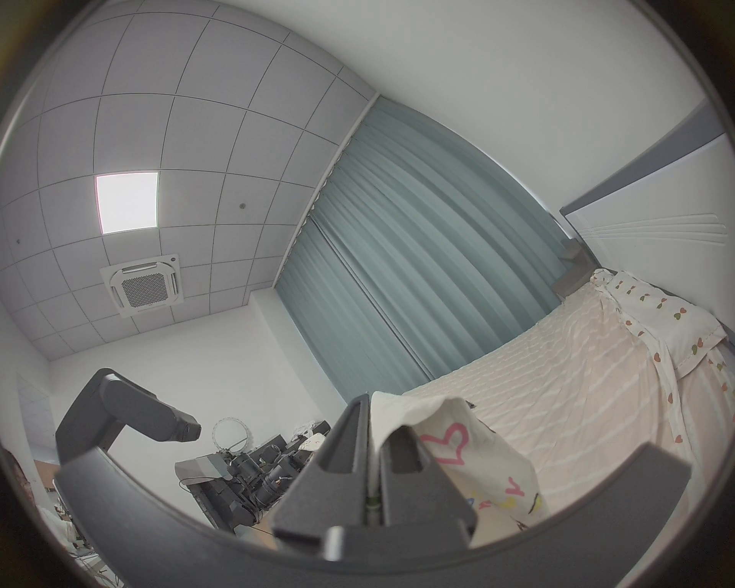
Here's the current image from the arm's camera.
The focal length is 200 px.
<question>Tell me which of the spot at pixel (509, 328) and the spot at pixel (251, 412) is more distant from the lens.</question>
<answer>the spot at pixel (251, 412)</answer>
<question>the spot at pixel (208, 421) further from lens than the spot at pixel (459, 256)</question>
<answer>yes</answer>
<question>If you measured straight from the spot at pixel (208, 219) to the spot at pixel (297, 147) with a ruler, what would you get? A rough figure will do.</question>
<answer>1.2 m</answer>
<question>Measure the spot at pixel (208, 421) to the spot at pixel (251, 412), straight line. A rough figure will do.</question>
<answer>0.6 m</answer>
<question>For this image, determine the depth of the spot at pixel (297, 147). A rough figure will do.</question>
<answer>1.7 m</answer>
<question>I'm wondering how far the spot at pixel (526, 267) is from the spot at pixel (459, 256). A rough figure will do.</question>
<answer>0.5 m</answer>
